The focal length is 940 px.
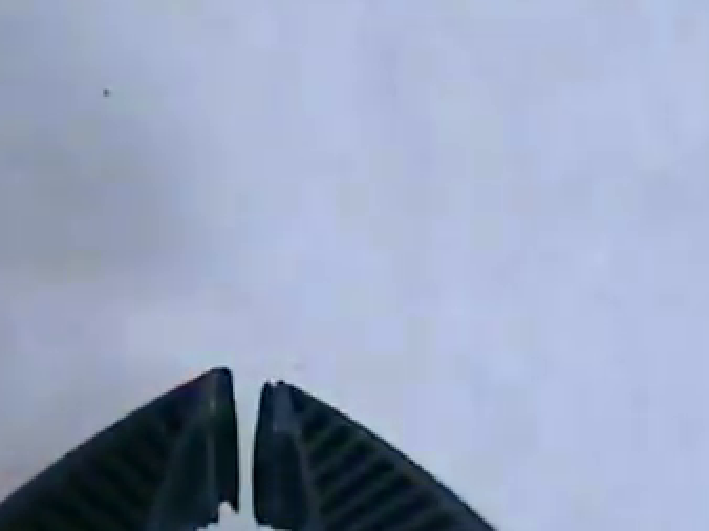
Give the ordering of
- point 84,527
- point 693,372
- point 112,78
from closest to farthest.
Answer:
point 84,527, point 112,78, point 693,372

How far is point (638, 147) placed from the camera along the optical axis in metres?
0.138

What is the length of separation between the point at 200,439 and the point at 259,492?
0.012m

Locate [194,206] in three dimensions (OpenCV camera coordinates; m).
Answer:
(-0.024, -0.009, 0.141)

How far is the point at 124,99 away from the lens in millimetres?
134

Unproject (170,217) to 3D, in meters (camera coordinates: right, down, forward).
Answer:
(-0.028, -0.007, 0.142)

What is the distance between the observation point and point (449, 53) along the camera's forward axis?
132 mm

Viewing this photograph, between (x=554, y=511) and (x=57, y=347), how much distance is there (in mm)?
88

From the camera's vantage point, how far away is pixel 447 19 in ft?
0.426

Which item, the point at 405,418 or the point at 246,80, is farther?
the point at 405,418

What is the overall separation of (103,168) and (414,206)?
0.047 meters

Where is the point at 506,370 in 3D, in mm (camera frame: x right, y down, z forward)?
(24, 17, 154)

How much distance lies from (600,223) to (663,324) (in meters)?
0.020

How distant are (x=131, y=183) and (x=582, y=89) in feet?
0.218

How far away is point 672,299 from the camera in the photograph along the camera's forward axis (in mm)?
149

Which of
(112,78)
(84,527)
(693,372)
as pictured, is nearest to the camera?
(84,527)

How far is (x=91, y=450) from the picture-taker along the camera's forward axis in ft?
0.349

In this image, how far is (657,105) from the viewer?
0.445ft

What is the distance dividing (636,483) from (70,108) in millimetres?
110

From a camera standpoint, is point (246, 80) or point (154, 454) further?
point (246, 80)

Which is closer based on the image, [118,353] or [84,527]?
[84,527]

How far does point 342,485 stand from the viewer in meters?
0.107

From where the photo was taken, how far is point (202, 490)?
0.379 feet
